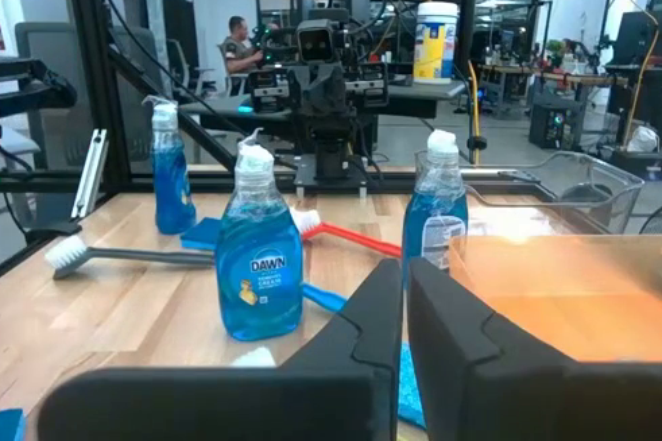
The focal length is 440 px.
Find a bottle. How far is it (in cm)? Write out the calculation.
Position in the image: (258, 247)
Edge pixels: (258, 146), (258, 339)
Span in the image = 339 - 146 = 193 px
Actual span ≈ 16.5 cm
Distance = focal length · actual span / span in the image = 440 · 16.5 / 193 = 37.6 cm
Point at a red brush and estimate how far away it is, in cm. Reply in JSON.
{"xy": [321, 227], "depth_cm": 56.2}
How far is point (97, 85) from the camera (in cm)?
67.3
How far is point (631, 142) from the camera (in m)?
4.410
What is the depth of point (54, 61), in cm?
157.5
